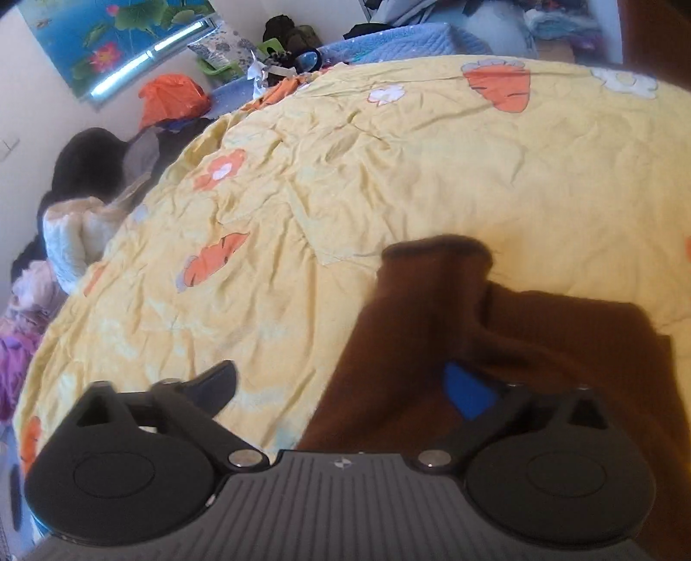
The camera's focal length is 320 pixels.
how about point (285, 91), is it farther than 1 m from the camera No
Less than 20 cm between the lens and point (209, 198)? No
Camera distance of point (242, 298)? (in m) 0.235 m
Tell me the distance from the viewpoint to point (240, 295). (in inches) 9.4 in
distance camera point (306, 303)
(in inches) 8.2 in
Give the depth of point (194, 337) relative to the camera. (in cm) 23.4 cm
